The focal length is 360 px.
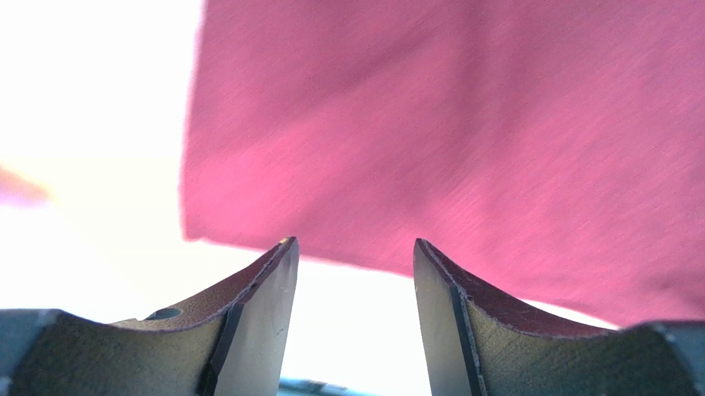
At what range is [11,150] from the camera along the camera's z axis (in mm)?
172

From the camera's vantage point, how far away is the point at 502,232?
251 mm

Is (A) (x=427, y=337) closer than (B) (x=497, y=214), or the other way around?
(A) (x=427, y=337)

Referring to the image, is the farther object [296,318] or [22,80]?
[296,318]

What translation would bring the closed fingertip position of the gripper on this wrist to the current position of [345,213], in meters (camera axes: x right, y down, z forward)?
(-0.007, -0.011, 0.074)

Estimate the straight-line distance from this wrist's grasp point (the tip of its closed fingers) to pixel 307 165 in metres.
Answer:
0.066

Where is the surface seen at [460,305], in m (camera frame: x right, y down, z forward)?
(0.024, 0.024, 0.084)

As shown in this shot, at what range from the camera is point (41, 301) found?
0.249m

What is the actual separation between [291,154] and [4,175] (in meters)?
0.145

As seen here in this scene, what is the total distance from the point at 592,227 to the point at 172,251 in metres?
0.292

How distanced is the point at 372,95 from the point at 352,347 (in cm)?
25.7

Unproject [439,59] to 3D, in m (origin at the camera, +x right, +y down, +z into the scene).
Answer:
(0.038, -0.066, 0.164)

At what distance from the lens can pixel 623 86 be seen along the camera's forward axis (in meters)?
0.183

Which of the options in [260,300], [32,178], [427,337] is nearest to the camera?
[260,300]

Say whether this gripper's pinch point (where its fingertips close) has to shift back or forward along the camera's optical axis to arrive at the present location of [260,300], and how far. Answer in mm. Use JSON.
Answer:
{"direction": "back", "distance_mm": 59}

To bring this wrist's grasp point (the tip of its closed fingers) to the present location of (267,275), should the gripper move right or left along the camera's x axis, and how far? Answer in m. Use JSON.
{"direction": "left", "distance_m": 0.024}

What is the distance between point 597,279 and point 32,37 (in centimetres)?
39.9

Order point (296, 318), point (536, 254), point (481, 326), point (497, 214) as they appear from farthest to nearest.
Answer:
point (296, 318) → point (536, 254) → point (497, 214) → point (481, 326)

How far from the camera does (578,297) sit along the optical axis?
1.062 ft

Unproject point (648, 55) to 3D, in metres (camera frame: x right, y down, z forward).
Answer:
(0.143, -0.072, 0.174)

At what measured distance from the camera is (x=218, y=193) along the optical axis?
0.203m

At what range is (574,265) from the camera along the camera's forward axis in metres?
0.289

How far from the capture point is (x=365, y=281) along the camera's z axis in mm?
273

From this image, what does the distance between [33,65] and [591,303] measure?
0.431 m

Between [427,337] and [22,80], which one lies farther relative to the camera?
[22,80]

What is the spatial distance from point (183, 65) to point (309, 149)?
69 millimetres

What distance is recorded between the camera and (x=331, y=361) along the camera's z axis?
0.358 m
